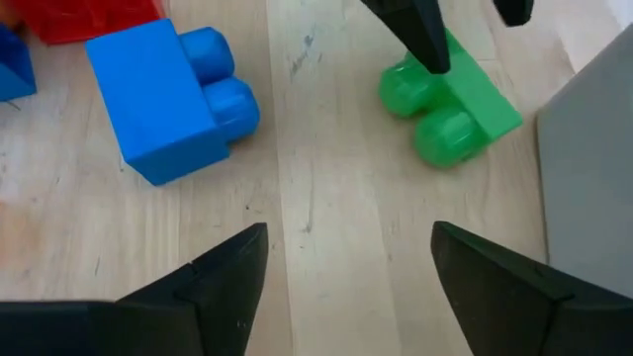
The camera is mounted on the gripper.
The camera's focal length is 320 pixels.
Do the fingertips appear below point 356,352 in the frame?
no

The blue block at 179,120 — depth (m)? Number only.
0.132

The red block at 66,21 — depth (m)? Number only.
0.164

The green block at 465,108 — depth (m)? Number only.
0.148

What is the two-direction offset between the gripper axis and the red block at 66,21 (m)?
left by 0.141; up by 0.075

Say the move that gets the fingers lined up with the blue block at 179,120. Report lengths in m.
left by 0.068; up by 0.032

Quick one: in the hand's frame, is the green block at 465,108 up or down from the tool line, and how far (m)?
up by 0.034

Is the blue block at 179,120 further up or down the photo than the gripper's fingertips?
up

